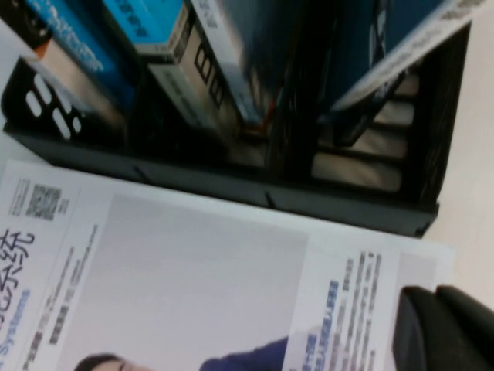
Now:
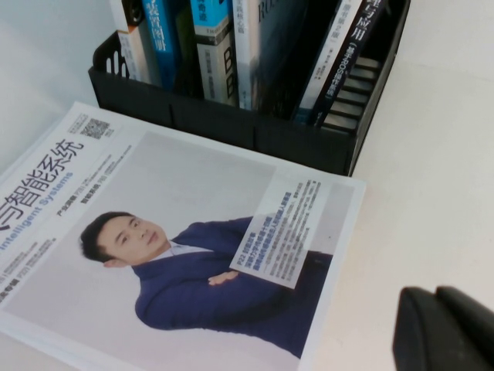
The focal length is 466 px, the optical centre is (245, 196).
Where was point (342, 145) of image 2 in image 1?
[412, 218]
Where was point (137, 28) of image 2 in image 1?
[50, 46]
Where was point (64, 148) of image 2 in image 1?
[10, 245]
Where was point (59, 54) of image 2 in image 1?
out of view
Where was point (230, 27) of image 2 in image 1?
[193, 20]
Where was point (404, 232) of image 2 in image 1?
out of view
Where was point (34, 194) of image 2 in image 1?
out of view
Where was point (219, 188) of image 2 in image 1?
[232, 285]
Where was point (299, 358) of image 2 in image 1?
out of view
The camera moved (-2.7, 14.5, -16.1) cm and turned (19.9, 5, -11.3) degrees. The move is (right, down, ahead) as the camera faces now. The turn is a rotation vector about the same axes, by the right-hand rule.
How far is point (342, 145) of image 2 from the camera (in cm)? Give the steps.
Same point in image 1: (412, 218)
Lens distortion: small
With the camera's turn undone = (412, 218) rotated by (-19.9, -5, 11.3) degrees = (356, 418)
Disparity in y = 418 - 145 = 273 px
Pixels from centre = 418 - 196 = 222 px
Depth = (focal length * move down - pixels from centre * move ahead) / disparity = (466 * 14.5 - 222 * (-16.1)) / 273 = (6757 - (-3574.2)) / 273 = 10331.2 / 273 = 37.8 cm
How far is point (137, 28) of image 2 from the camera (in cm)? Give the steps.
Same point in image 1: (50, 46)
Lens distortion: small
With the camera's turn undone = (50, 46) rotated by (-19.9, -5, 11.3) degrees = (31, 172)
Disparity in y = 172 - 28 = 144 px
Pixels from centre = 172 - 196 = -24 px
Depth = (focal length * move down - pixels from centre * move ahead) / disparity = (466 * 14.5 - (-24) * (-16.1)) / 144 = (6757 - 386.4) / 144 = 6370.6 / 144 = 44.2 cm
